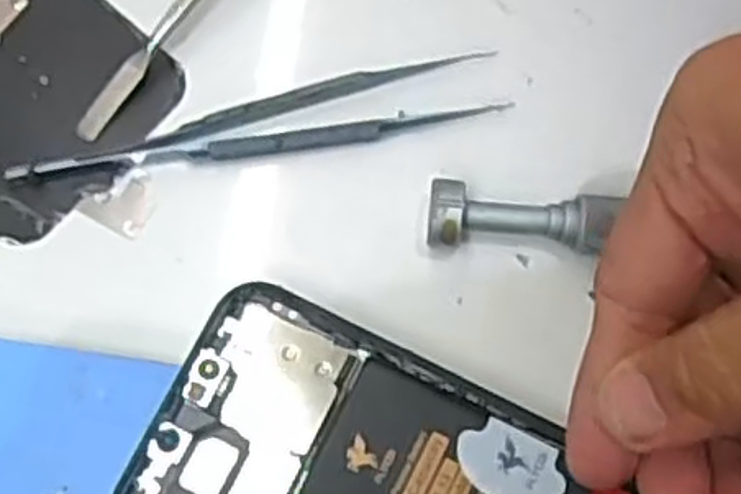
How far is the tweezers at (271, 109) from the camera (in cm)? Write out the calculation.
Edge pixels: (35, 179), (491, 52)
Real size across the line of sight ~ 12.8 cm
Size in the image = sqrt((491 - 35)**2 + (179 - 52)**2) = 473 px
Focal length ~ 1040 px
Depth = focal length * real size / size in the image = 1040 * 12.8 / 473 = 28.1 cm
